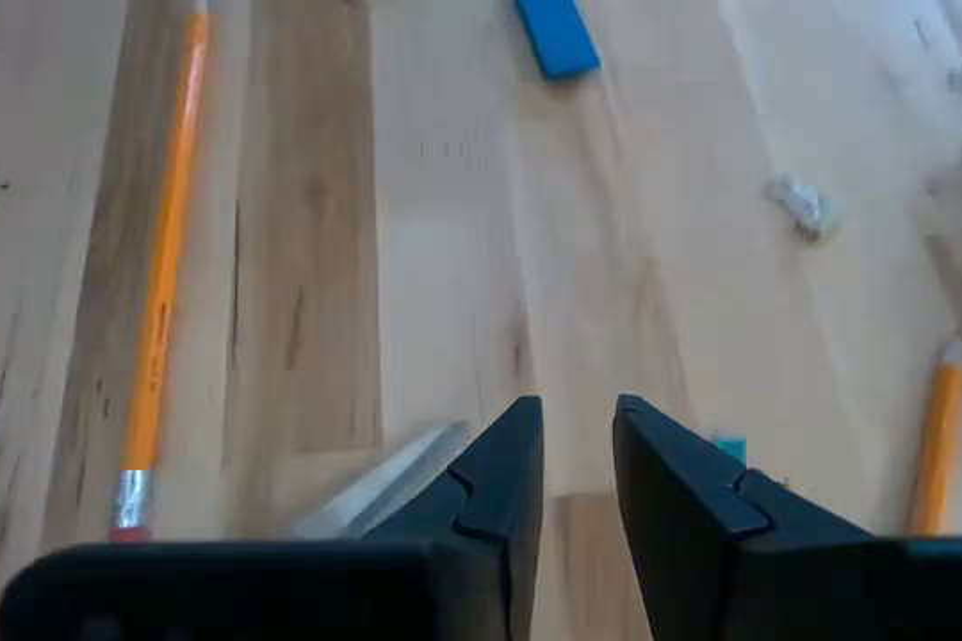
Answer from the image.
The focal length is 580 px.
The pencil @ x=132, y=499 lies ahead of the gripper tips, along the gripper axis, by 0.030 metres.
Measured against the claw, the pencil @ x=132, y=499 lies left.
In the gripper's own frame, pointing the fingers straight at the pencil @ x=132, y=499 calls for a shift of 0.115 metres to the left and 0.041 metres down.
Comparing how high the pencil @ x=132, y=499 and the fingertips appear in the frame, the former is lower.
